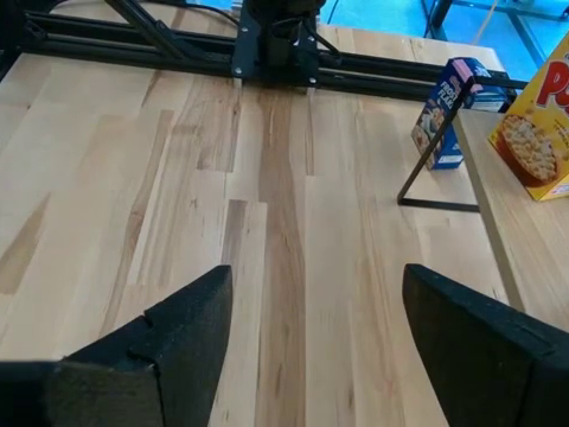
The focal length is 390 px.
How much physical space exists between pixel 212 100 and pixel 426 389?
43.7 centimetres

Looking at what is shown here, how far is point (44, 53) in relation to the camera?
54.7 cm

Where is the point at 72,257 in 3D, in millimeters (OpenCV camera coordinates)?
(-210, 44, 380)

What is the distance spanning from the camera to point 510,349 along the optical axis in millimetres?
62

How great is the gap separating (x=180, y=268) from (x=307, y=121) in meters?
0.274

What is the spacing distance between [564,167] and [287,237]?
10.14 inches

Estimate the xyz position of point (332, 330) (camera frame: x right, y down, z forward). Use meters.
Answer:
(0.047, 0.113, 0.373)

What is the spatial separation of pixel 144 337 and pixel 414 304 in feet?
0.217

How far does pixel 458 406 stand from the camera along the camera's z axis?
0.079m

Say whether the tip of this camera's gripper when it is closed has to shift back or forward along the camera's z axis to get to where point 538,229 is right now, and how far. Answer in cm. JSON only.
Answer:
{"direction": "forward", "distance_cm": 17.4}

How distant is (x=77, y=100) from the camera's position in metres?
0.504

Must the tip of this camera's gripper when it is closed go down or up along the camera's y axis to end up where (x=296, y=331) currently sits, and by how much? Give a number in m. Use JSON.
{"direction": "down", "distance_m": 0.094}

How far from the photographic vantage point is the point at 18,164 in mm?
435

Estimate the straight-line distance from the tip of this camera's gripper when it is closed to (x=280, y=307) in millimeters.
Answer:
280

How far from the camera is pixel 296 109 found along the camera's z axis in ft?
1.803

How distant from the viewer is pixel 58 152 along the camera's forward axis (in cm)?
45.1

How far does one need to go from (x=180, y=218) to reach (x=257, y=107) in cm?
21.1

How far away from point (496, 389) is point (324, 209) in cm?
39.0

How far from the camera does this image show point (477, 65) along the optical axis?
0.442 m

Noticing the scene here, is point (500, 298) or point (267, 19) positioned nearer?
point (500, 298)

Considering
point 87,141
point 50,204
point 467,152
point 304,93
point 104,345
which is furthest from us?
point 304,93

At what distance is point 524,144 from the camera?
299mm

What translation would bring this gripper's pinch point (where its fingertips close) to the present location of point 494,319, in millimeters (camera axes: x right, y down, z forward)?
(28, 1, -38)

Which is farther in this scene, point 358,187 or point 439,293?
point 358,187

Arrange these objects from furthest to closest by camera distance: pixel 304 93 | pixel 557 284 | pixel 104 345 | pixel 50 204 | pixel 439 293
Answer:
pixel 304 93, pixel 50 204, pixel 557 284, pixel 439 293, pixel 104 345

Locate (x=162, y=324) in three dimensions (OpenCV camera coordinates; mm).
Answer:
(-22, 20, 70)
